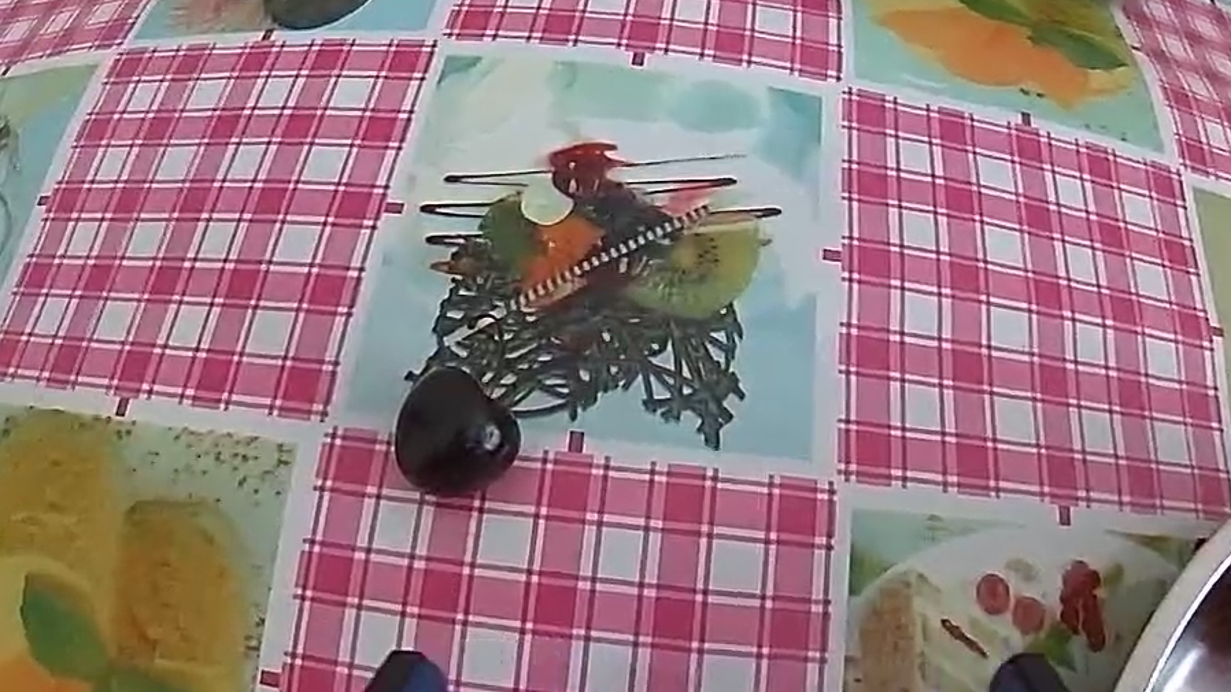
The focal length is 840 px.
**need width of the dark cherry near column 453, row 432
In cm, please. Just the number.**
2.6

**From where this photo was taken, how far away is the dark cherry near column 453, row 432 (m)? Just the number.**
0.172

